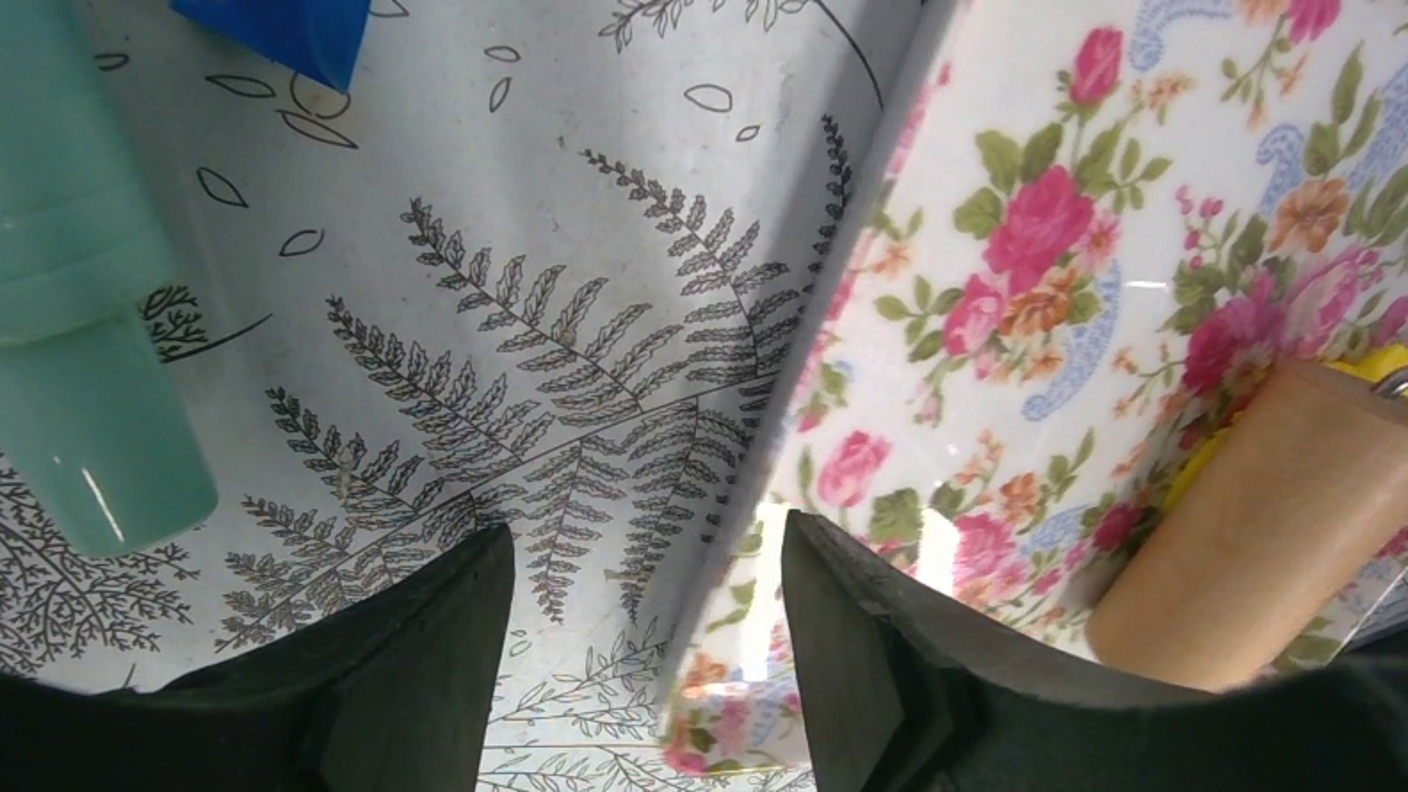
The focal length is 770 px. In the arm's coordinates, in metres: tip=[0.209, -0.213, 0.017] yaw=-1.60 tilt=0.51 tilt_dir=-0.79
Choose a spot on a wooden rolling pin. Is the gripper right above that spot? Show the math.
Wooden rolling pin: pixel (1289, 511)
Going straight down, the gripper lands at: (627, 503)
Error right in the picture ≈ 0.158 m
Error up in the picture ≈ -0.016 m
Picture right, in the arm's axes = (cos(yaw), sin(yaw)) = (cos(-1.60), sin(-1.60)) = (-0.029, -1.000)
Picture up, in the arm's axes = (-sin(yaw), cos(yaw)) = (1.000, -0.029)
Move = error right · picture right + error up · picture up = 0.158 · (-0.029, -1.000) + (-0.016) · (1.000, -0.029) = (-0.021, -0.158) m
Goal = tip + move = (0.209, -0.213) + (-0.021, -0.158) = (0.188, -0.371) m
Length of the move = √((-0.021)² + (-0.158)²) = 0.159 m
Lined up (within 0.02 m)? 0.159 ≥ 0.02, so no
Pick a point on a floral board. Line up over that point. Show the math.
Floral board: pixel (1132, 232)
Going straight down, the gripper lands at: (627, 503)
Error right in the picture ≈ 0.117 m
Error up in the picture ≈ 0.047 m
Picture right, in the arm's axes = (cos(yaw), sin(yaw)) = (cos(-1.60), sin(-1.60)) = (-0.029, -1.000)
Picture up, in the arm's axes = (-sin(yaw), cos(yaw)) = (1.000, -0.029)
Move = error right · picture right + error up · picture up = 0.117 · (-0.029, -1.000) + 0.047 · (1.000, -0.029) = (0.044, -0.118) m
Goal = tip + move = (0.209, -0.213) + (0.044, -0.118) = (0.253, -0.331) m
Length of the move = √(0.044² + (-0.118)²) = 0.126 m
Lined up before moving (within 0.02 m)? 0.126 ≥ 0.02, so no
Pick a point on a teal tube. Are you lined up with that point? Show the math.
Teal tube: pixel (32, 239)
Going straight down, the gripper lands at: (627, 503)
Error right in the picture ≈ -0.074 m
Error up in the picture ≈ 0.068 m
Picture right, in the arm's axes = (cos(yaw), sin(yaw)) = (cos(-1.60), sin(-1.60)) = (-0.029, -1.000)
Picture up, in the arm's axes = (-sin(yaw), cos(yaw)) = (1.000, -0.029)
Move = error right · picture right + error up · picture up = -0.074 · (-0.029, -1.000) + 0.068 · (1.000, -0.029) = (0.070, 0.072) m
Goal = tip + move = (0.209, -0.213) + (0.070, 0.072) = (0.279, -0.141) m
Length of the move = √(0.070² + 0.072²) = 0.100 m
Lined up (within 0.02 m)? 0.100 ≥ 0.02, so no
